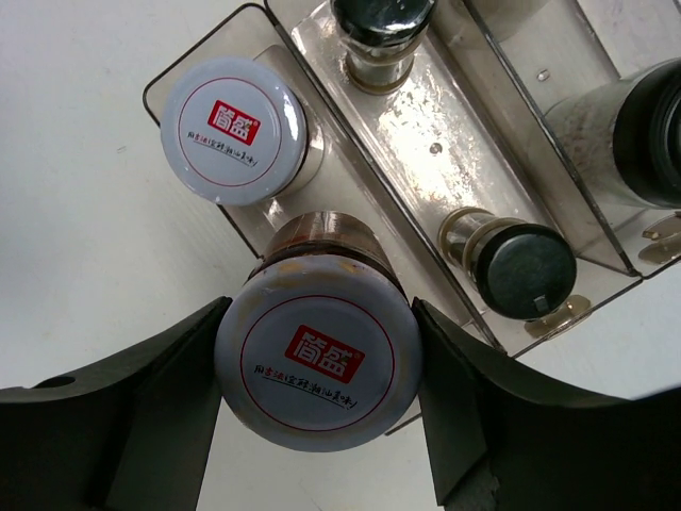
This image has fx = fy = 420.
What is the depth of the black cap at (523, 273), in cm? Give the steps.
Real span ≈ 4.0 cm
Edges: (485, 302), (565, 242)
Span in the image = √((565 - 485)² + (302 - 242)²) = 100 px
Distance from the camera = focal length · real span / span in the image = 420 · 4.0 / 100 = 16.8 cm
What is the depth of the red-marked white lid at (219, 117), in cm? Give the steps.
Real span ≈ 6.1 cm
Edges: (180, 78), (286, 184)
Span in the image = √((286 - 180)² + (184 - 78)²) = 150 px
Distance from the camera = focal length · real span / span in the image = 420 · 6.1 / 150 = 17.1 cm
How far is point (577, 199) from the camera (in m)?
0.221
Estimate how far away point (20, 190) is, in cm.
28.4
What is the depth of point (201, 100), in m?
0.172
